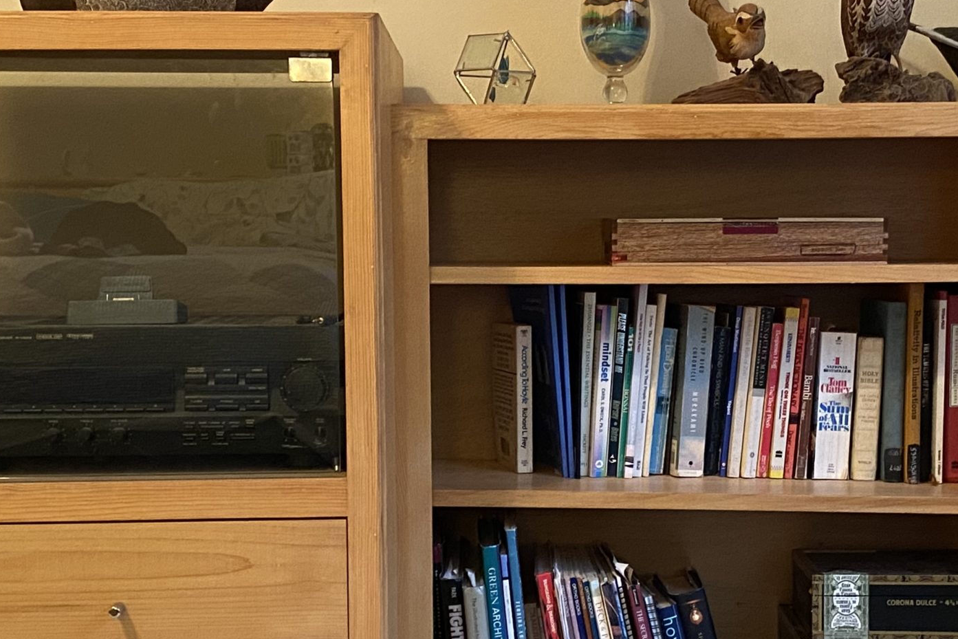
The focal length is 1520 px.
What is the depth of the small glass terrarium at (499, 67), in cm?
203.1
